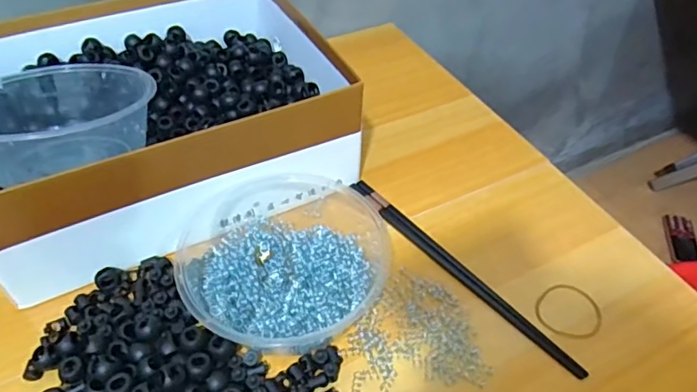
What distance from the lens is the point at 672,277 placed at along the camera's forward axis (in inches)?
16.99

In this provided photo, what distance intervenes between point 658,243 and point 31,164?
1.158 m

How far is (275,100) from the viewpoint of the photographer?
512 millimetres

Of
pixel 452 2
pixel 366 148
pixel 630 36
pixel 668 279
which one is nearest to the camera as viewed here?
pixel 668 279

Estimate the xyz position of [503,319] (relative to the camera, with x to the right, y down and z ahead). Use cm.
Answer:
(11.6, 9.2, 40.0)

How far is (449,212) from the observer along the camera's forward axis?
477 mm

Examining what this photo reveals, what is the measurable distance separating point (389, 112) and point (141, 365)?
34.8 cm

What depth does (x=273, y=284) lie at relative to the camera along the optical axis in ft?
1.268

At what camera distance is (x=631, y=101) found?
120.0cm

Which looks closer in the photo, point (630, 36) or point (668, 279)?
point (668, 279)

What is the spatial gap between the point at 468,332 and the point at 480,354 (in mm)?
18

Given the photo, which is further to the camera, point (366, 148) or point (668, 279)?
point (366, 148)

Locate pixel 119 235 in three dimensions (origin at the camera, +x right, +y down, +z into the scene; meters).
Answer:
(-0.176, 0.030, 0.418)

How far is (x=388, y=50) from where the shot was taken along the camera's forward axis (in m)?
0.650

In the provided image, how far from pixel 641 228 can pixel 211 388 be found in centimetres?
109.3

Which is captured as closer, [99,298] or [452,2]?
[99,298]

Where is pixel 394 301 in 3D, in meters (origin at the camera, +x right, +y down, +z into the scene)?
(0.035, 0.080, 0.409)

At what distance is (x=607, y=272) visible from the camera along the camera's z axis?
432mm

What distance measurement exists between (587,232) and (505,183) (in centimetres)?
8.4

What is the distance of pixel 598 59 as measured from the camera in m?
1.016

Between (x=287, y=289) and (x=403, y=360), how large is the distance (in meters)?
0.095

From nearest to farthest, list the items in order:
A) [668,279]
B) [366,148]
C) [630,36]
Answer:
[668,279] → [366,148] → [630,36]

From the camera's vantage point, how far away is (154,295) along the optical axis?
1.314 feet
